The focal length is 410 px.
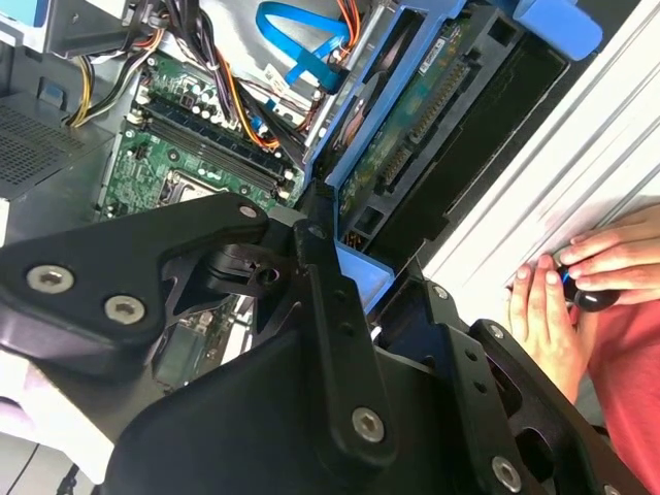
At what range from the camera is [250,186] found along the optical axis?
16.28 inches

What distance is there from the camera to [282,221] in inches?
4.94

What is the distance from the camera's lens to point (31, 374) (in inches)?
2.54

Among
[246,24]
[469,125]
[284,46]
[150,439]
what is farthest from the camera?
[246,24]

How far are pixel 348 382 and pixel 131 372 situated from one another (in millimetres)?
37

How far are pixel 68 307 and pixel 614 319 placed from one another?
0.74 m

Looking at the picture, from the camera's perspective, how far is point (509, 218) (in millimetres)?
446

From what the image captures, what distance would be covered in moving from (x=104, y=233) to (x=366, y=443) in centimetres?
6.3

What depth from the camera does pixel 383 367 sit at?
9.0 cm

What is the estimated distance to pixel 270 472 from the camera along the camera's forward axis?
61mm

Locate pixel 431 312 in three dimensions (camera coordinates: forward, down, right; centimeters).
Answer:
(11.7, 2.0, 2.9)

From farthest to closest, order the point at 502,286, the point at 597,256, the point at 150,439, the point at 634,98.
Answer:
the point at 502,286 > the point at 597,256 > the point at 634,98 > the point at 150,439

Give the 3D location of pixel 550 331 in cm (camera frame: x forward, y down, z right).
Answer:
(46.3, 10.0, 25.3)

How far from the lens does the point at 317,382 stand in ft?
0.24

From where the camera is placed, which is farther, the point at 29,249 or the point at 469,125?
the point at 469,125

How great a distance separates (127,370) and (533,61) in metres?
0.11

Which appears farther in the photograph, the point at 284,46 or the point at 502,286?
the point at 502,286

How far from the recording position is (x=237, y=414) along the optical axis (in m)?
0.07

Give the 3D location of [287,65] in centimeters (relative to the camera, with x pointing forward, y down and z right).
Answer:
(32.9, -14.5, -3.4)

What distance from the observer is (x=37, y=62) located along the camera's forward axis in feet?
1.21

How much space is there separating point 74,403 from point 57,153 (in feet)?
1.13

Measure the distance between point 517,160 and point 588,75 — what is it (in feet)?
0.31
